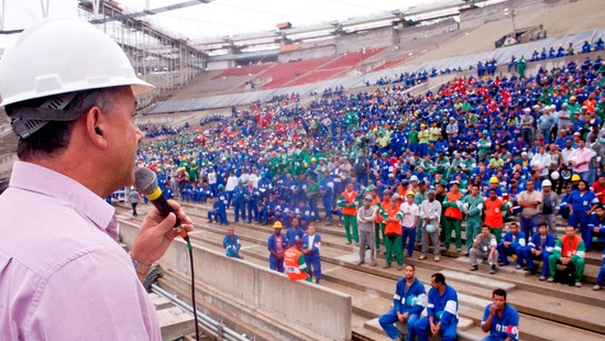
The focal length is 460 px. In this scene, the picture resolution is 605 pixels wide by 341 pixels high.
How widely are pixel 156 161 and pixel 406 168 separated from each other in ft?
58.4

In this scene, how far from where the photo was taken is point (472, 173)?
13.1 metres

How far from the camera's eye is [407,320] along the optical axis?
6964 mm

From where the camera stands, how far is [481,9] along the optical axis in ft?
166

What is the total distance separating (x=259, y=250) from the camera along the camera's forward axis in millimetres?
13711

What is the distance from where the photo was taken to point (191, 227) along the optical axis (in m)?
2.13

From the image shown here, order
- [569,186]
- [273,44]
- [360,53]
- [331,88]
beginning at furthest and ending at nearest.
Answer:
[273,44] > [360,53] > [331,88] > [569,186]

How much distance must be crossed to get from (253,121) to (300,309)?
26.6 metres

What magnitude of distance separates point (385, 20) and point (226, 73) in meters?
21.9

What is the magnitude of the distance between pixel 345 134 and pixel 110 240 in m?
21.6

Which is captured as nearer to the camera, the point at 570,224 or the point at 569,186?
the point at 570,224

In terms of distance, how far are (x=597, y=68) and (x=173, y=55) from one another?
170 ft

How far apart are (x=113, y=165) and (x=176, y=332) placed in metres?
7.15

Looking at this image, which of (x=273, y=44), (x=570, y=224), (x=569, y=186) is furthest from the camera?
(x=273, y=44)

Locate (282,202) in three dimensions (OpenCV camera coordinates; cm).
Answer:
(-70, 110, 1546)

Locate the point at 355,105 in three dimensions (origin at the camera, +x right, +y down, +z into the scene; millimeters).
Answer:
(3188, -3925, 27403)

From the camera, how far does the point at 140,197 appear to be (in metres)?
22.2

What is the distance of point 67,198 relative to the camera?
1097mm

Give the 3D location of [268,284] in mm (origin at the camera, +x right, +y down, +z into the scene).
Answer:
(-663, 2240, 8953)

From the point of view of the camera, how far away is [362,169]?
15.9 m

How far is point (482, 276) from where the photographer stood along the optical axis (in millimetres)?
9347

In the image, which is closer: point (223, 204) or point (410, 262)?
point (410, 262)
